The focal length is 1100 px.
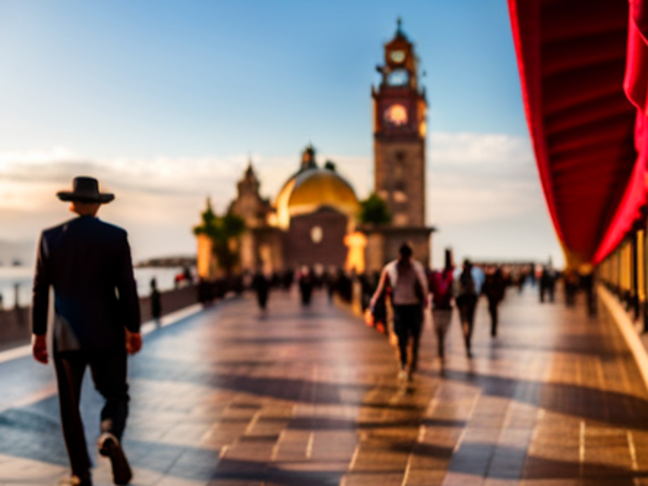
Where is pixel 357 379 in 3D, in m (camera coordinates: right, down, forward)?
(0.35, 1.42, 11.42)

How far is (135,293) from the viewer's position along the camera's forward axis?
599cm

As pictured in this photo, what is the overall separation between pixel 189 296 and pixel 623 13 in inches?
1203

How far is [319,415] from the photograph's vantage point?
8749 millimetres

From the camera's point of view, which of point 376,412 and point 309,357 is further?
point 309,357

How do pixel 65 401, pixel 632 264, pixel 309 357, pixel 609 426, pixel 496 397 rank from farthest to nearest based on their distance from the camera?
pixel 632 264 → pixel 309 357 → pixel 496 397 → pixel 609 426 → pixel 65 401

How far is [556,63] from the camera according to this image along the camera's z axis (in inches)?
353

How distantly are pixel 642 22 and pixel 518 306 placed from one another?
29227mm

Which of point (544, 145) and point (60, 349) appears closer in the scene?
point (60, 349)

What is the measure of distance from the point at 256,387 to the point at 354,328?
11.0 metres

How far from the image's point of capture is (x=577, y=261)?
71202 millimetres

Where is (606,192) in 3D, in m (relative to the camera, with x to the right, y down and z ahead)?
(5.80, -1.03, 22.35)

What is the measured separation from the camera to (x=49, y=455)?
277 inches

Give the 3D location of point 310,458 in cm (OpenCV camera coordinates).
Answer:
(-8, 133, 683)

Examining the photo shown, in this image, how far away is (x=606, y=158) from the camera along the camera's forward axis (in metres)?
16.8

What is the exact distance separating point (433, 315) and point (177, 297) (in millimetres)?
22036

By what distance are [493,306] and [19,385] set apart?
31.3 feet

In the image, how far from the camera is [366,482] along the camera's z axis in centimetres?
611

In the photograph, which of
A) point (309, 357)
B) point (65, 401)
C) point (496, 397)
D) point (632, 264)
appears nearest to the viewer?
point (65, 401)

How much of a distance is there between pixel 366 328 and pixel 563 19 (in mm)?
14242

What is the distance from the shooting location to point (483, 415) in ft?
28.3

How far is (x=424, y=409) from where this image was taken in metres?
8.99

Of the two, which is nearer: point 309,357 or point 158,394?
point 158,394
